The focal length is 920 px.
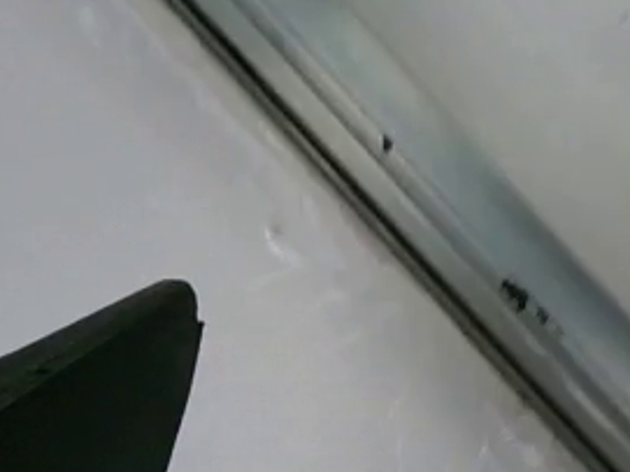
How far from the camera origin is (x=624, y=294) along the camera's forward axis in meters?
0.273

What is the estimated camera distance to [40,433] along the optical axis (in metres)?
0.108

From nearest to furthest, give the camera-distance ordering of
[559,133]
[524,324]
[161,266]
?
[559,133] < [524,324] < [161,266]

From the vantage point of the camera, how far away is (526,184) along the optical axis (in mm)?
278

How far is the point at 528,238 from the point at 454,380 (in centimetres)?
5.1

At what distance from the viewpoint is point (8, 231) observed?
0.338m

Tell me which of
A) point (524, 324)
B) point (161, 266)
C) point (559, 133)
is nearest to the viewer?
point (559, 133)

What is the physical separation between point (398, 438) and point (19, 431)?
0.692ft

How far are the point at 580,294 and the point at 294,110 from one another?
0.110 metres

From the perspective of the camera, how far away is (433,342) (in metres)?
0.290

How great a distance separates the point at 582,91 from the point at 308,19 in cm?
9.1

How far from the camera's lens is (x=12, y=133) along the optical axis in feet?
1.079

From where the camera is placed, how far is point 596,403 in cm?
28.8

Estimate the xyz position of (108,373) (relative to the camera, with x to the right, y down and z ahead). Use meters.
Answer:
(-0.026, 0.017, 0.124)

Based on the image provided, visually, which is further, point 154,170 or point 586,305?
point 154,170

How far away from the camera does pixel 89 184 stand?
12.69 inches

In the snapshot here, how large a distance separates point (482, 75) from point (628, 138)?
49mm

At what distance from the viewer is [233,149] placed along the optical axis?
0.301 metres

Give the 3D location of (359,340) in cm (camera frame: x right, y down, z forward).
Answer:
(1.5, 3.4, 29.9)

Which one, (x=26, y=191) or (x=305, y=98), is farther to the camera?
(x=26, y=191)

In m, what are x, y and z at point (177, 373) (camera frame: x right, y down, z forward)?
(-0.020, 0.021, 0.149)

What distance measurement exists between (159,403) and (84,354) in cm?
2.6

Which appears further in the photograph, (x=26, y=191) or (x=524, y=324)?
(x=26, y=191)
